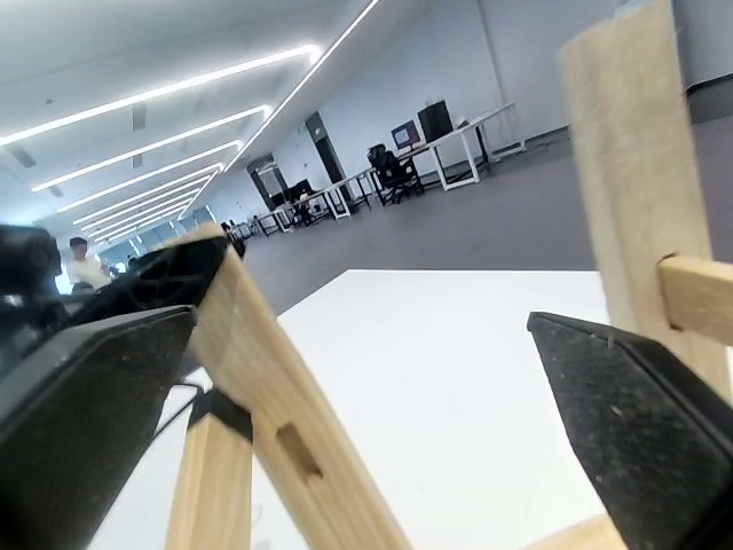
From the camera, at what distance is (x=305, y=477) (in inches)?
5.95

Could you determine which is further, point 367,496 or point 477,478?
point 477,478

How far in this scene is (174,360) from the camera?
0.09m

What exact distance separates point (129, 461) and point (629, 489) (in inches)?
3.81

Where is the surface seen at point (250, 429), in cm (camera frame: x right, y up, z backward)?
(-4.7, -5.6, -14.4)

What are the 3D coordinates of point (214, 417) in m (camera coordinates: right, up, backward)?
(-0.057, -0.047, -0.132)

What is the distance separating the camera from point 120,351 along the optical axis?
6.9 centimetres

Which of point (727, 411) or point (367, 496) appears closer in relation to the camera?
point (727, 411)

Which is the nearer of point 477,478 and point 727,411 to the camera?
point 727,411

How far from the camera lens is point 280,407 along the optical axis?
15.0 centimetres

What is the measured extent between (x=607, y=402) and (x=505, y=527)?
19.3 cm

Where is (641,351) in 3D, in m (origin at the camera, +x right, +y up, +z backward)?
(0.050, -0.010, -0.062)

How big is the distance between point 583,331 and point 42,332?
196 millimetres

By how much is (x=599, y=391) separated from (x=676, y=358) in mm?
14

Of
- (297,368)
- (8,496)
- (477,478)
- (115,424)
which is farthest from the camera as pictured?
(477,478)

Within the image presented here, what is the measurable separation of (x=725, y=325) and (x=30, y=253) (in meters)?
0.27

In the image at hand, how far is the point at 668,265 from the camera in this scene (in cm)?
12.4

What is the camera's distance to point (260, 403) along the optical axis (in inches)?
5.90

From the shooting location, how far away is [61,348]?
61mm

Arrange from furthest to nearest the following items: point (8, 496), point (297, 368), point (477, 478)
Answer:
point (477, 478), point (297, 368), point (8, 496)

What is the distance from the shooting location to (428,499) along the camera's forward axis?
0.25m

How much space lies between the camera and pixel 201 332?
0.15 metres

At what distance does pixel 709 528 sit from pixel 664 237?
11.3cm
